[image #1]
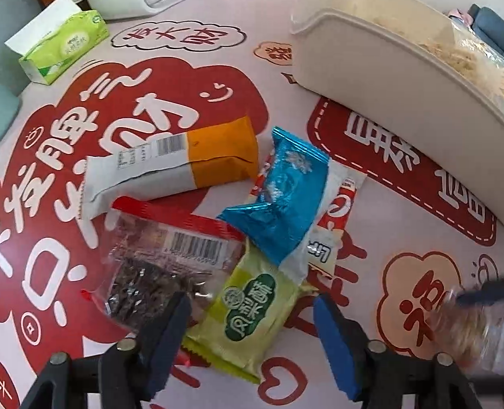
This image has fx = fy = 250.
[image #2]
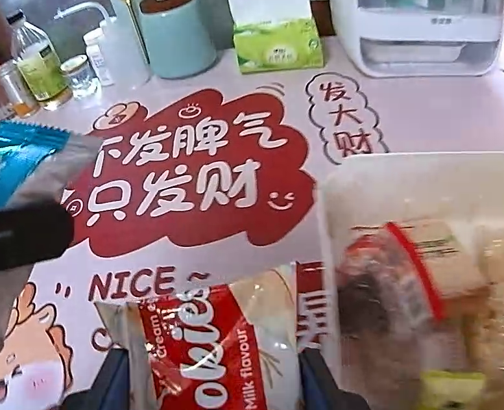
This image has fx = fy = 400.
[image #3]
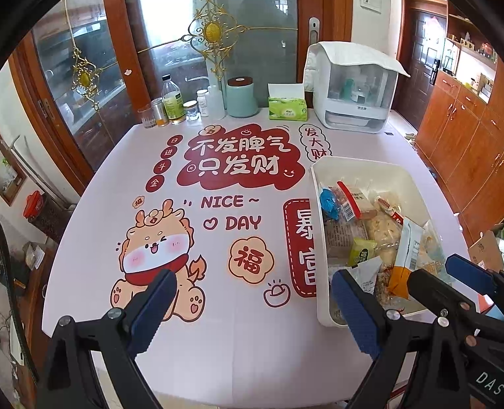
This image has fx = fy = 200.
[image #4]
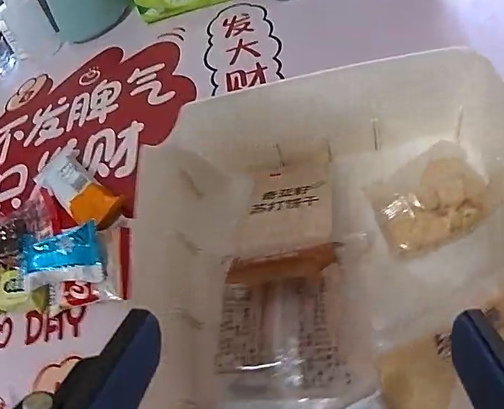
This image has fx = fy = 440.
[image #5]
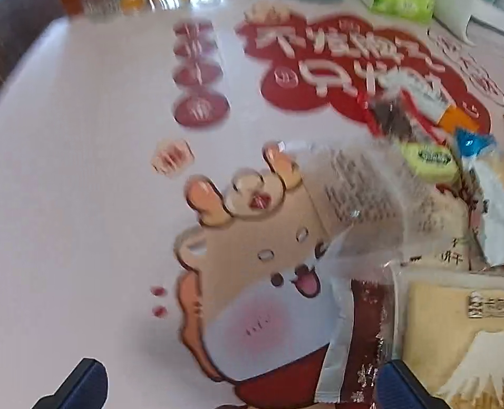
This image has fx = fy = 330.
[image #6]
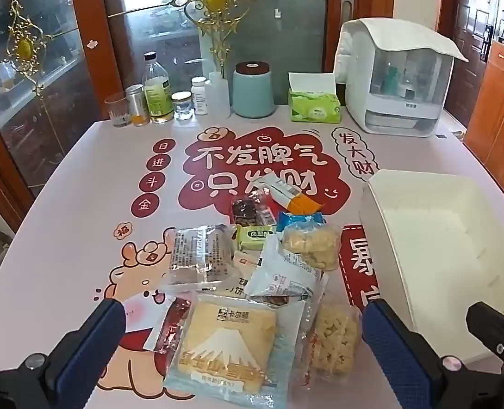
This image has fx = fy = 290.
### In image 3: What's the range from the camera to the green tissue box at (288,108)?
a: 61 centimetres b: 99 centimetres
a

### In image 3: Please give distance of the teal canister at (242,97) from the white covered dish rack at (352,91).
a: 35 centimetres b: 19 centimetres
a

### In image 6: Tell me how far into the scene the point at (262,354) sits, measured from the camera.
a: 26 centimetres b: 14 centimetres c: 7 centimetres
a

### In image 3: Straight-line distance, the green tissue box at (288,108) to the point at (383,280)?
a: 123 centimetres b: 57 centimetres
b

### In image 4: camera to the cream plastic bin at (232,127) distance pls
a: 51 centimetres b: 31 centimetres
b

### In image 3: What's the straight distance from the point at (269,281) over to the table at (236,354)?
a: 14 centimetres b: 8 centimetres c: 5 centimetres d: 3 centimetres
a

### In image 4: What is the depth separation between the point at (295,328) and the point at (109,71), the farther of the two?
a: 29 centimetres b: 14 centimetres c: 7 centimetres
a

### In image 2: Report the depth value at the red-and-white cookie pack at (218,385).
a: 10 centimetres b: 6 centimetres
a

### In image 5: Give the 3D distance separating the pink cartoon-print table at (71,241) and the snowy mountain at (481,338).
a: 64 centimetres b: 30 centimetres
b

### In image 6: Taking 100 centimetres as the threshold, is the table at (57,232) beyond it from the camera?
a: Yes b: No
b

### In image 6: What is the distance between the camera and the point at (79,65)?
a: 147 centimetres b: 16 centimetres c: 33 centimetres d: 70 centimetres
d

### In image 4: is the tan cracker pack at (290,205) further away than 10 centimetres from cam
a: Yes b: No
a

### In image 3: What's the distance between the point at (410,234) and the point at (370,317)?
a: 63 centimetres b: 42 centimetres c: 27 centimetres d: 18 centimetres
c

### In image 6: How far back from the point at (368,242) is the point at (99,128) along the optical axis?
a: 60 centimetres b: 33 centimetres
b

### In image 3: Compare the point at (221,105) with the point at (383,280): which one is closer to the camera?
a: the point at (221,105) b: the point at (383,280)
b

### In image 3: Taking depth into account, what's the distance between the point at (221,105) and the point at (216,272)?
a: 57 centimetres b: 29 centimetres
a

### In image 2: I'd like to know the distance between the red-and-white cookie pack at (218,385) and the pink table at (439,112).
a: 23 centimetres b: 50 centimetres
b

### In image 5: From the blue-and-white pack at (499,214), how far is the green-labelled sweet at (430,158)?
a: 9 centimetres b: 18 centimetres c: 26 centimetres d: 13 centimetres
a

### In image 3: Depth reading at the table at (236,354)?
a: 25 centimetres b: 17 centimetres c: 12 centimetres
a

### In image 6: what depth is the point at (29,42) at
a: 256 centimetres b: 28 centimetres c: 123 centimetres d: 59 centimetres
d

